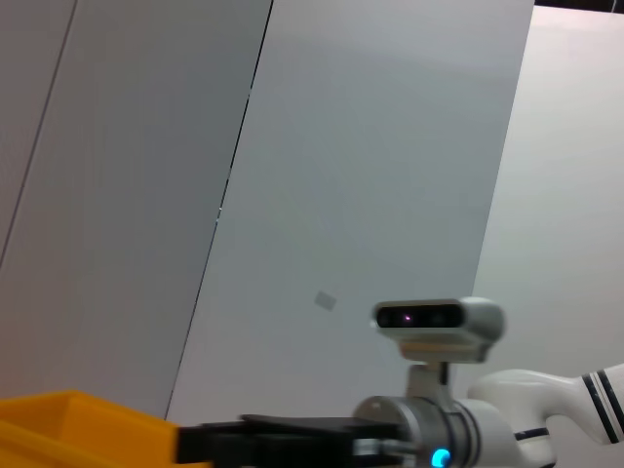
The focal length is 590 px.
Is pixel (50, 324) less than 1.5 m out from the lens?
Yep
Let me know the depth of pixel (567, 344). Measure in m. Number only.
2.52
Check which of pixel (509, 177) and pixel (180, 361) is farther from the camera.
pixel (509, 177)
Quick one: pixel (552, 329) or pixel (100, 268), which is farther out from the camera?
pixel (552, 329)
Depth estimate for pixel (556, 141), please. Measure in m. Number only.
2.59
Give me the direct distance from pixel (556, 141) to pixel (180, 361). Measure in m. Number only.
2.19
